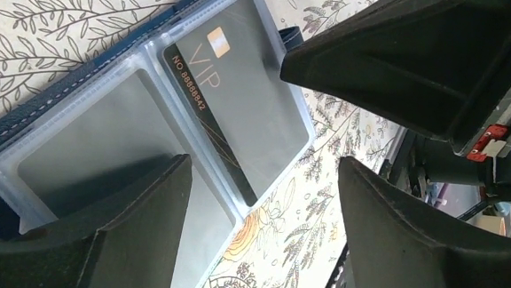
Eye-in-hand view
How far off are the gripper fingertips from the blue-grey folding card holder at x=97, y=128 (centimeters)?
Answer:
6.2
